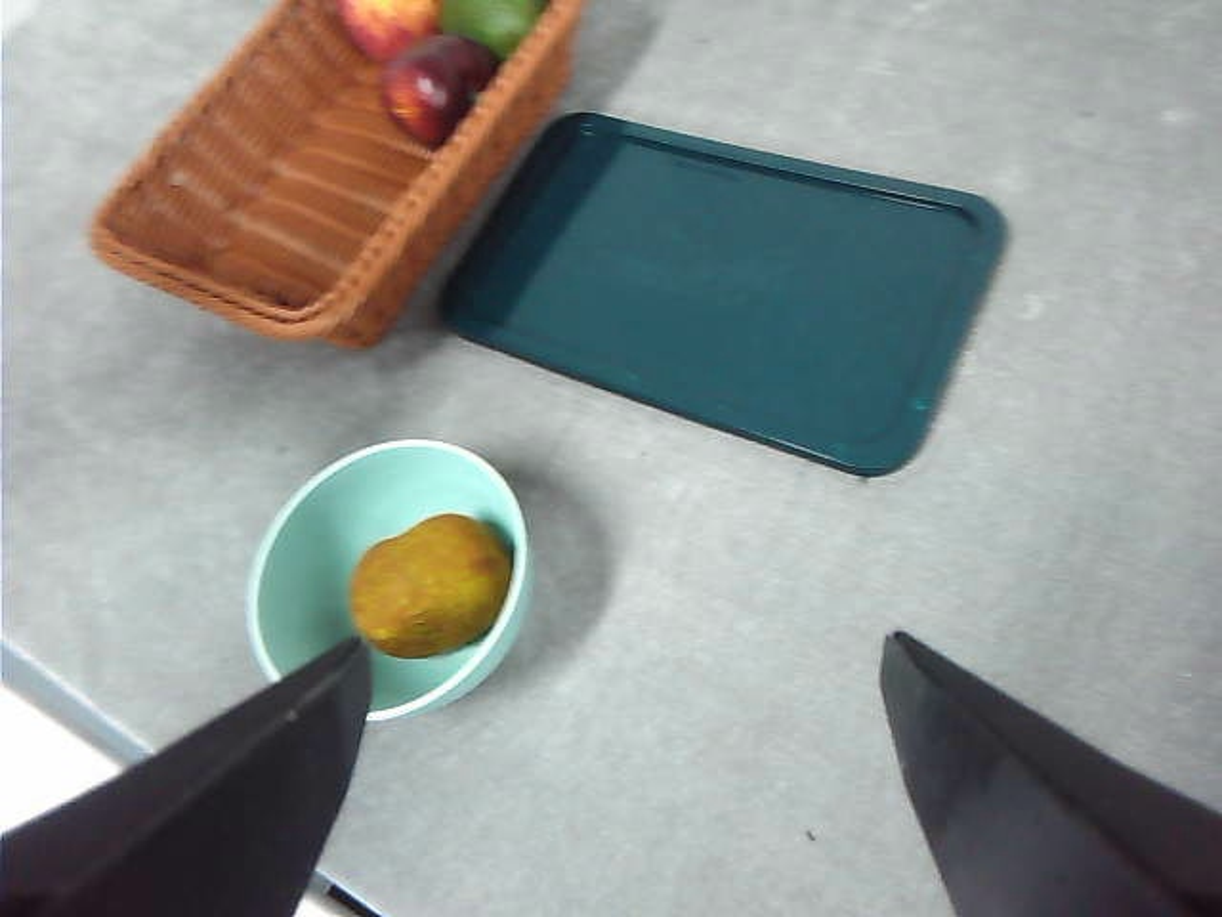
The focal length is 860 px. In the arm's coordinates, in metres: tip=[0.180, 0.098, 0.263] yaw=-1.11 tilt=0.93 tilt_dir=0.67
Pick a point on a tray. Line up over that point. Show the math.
Tray: pixel (736, 277)
Where the gripper would land: (785, 850)
Offset right in the image ≈ -0.001 m
Offset up in the image ≈ 0.267 m
Image right, in the arm's axes = (cos(yaw), sin(yaw)) = (cos(-1.11), sin(-1.11)) = (0.445, -0.896)
Image up, in the arm's axes = (-sin(yaw), cos(yaw)) = (0.896, 0.445)
Move = offset right · image right + offset up · image up = -0.001 · (0.445, -0.896) + 0.267 · (0.896, 0.445) = (0.239, 0.120) m
Goal = tip + move = (0.180, 0.098) + (0.239, 0.120) = (0.419, 0.218) m
Length of the move = √(0.239² + 0.120²) = 0.267 m
Lined up before moving (within 0.02 m)? 0.267 ≥ 0.02, so no
